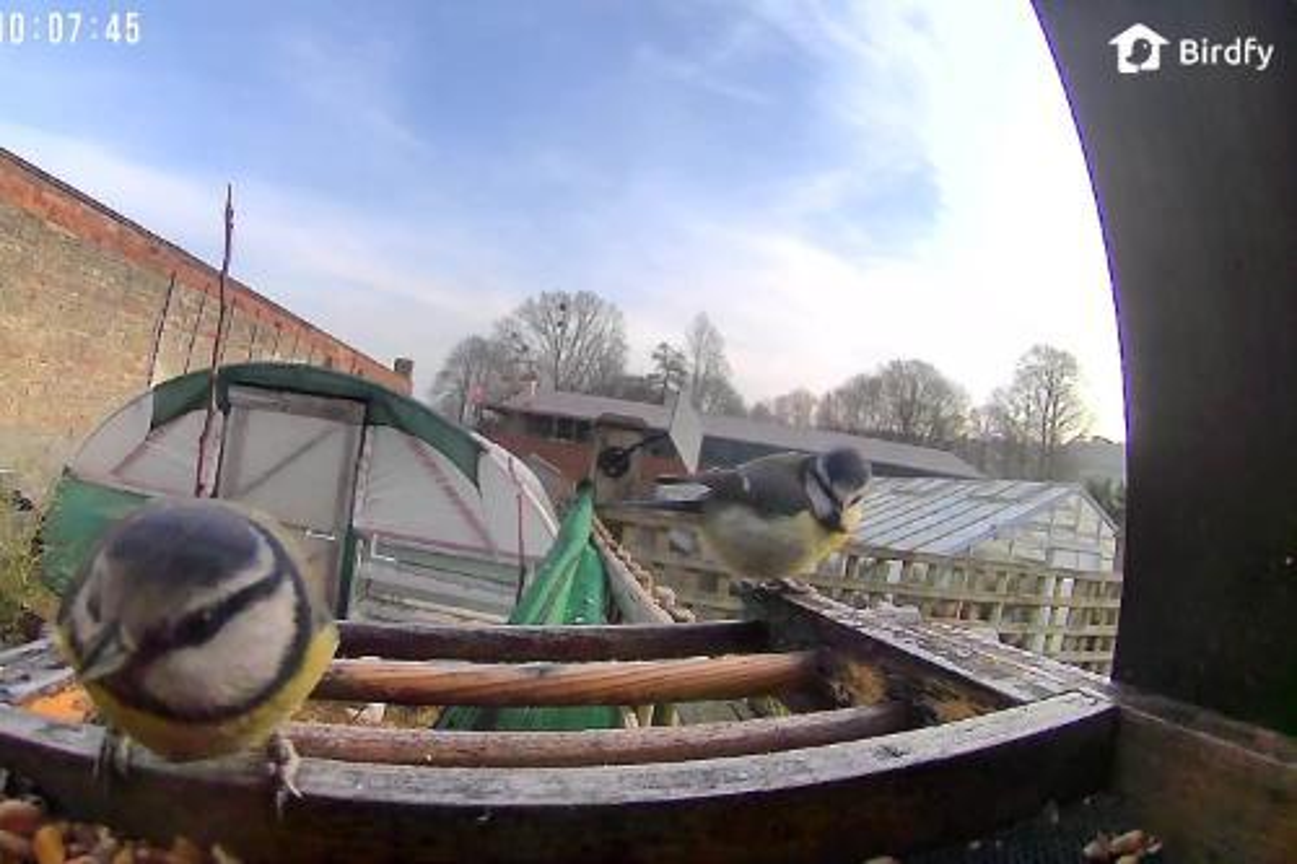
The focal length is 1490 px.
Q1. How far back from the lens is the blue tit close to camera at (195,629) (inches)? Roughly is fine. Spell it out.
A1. Eight inches

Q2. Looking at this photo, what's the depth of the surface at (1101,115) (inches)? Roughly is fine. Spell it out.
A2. Nine inches

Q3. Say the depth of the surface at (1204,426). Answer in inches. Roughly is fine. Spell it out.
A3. Ten inches

